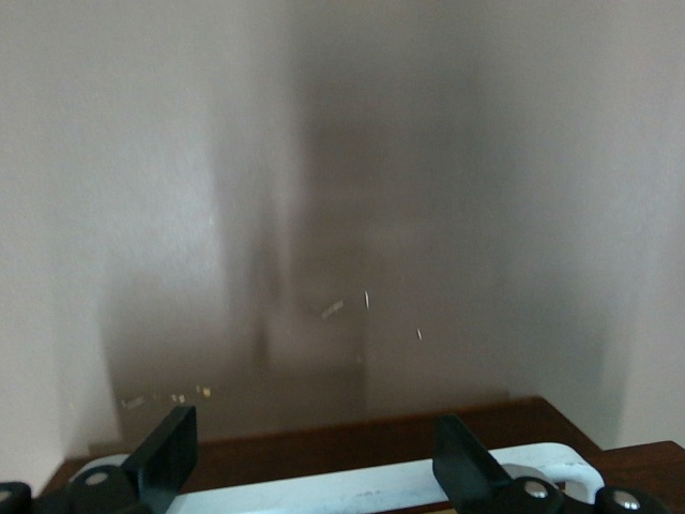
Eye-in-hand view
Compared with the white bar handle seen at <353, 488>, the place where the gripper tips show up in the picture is higher.
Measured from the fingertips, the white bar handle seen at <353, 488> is 3.1cm away.
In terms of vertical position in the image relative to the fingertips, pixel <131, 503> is further down.
